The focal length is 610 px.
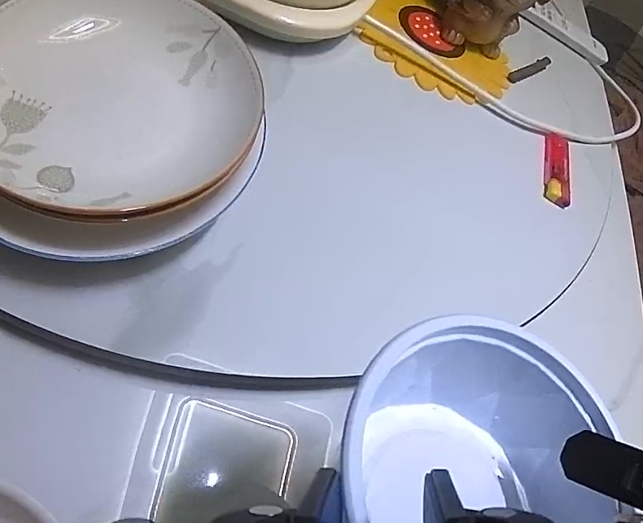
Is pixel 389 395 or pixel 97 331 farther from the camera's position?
pixel 97 331

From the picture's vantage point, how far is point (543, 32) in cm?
65.7

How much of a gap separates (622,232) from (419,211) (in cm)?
26.6

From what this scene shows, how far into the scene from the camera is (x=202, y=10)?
1.221ft

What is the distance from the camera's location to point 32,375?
300mm

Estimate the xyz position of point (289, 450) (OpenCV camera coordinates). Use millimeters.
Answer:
(-19, 107, 335)

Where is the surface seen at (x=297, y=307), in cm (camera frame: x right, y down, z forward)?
(-1.4, 2.7, 35.9)

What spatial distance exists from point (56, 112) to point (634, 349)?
49.6 cm

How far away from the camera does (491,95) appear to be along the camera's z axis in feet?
1.774

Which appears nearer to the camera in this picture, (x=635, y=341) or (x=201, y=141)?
(x=201, y=141)

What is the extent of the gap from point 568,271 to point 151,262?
12.83 inches

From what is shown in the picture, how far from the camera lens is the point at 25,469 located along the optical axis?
0.904ft

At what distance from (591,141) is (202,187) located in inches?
17.27

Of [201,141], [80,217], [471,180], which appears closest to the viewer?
[80,217]

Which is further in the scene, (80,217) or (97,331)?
(97,331)

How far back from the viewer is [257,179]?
1.282ft

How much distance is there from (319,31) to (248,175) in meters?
0.167

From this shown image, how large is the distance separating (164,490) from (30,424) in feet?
0.263

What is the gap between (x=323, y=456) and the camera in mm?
341

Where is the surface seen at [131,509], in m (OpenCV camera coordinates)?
(-0.101, 0.125, 0.287)

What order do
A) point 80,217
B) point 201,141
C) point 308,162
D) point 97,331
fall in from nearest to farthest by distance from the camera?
point 80,217 → point 97,331 → point 201,141 → point 308,162

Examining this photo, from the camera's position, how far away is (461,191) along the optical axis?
46.3 cm

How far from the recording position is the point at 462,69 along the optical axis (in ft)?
1.774
